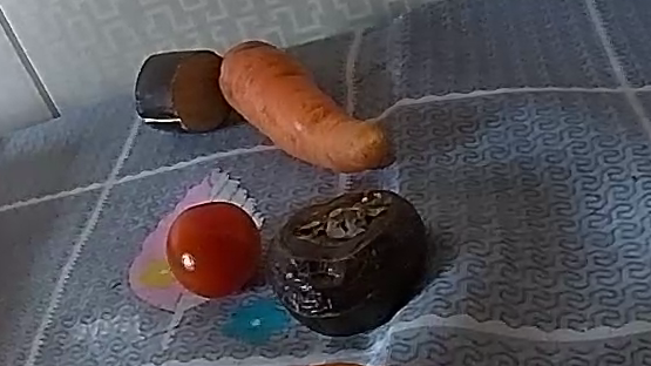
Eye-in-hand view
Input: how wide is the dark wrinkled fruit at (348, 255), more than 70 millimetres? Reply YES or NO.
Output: NO
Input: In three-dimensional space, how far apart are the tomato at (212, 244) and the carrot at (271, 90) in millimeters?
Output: 74 millimetres
